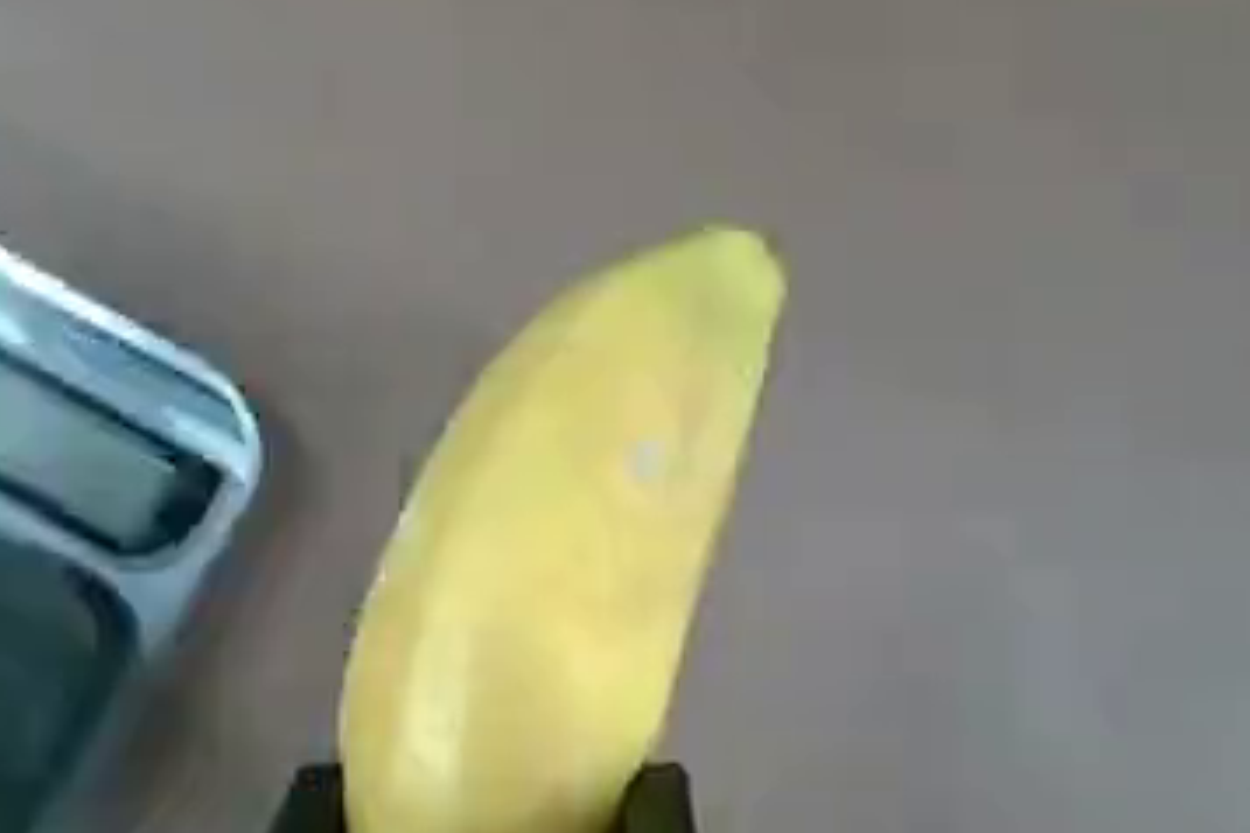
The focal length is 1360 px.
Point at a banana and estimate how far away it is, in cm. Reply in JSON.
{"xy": [537, 624], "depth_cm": 13.7}
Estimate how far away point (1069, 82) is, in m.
0.365
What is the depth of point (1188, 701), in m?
0.349
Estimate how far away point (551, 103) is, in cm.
35.8
